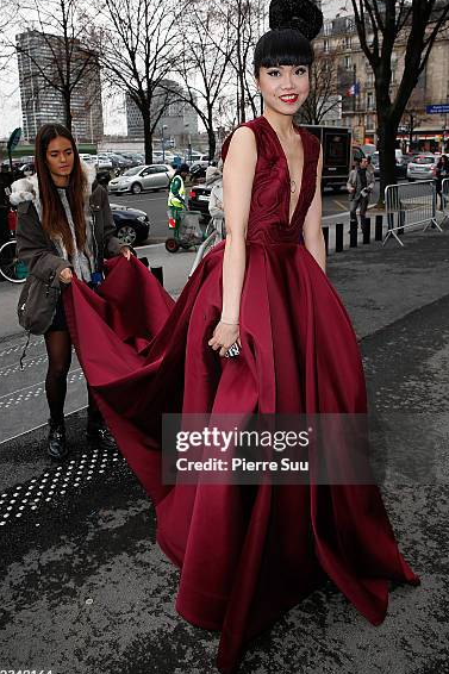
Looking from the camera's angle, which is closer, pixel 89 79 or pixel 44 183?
pixel 44 183

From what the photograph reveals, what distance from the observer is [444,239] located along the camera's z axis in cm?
1282

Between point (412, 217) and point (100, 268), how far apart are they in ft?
38.3

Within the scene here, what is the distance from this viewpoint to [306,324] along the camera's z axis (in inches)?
93.0

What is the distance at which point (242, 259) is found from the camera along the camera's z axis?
2321mm

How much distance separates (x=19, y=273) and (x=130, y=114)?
1731 inches

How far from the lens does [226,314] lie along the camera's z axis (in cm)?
230

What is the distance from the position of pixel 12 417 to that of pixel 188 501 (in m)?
2.20

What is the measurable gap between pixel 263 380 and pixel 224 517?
50cm

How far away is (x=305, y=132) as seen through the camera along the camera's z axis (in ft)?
8.54

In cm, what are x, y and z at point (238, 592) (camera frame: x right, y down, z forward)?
(5, 88, 209)

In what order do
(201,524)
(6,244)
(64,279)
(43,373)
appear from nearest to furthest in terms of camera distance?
(201,524), (64,279), (43,373), (6,244)

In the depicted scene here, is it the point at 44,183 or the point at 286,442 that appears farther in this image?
the point at 44,183

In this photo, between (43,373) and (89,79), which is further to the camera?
(89,79)

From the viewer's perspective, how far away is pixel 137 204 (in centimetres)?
2464

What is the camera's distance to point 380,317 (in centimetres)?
684

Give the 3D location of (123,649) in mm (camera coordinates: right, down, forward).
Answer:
(-371, 1144, 2218)

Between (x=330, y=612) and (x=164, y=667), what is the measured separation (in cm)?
68

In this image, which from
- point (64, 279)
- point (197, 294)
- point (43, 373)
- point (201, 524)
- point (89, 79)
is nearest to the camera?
point (201, 524)

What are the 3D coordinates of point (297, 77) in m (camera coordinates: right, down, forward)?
(0.29, -1.04, 2.40)

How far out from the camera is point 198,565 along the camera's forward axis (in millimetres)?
2182

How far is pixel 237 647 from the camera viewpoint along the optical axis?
6.79ft

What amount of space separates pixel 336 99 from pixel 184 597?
58.8 meters
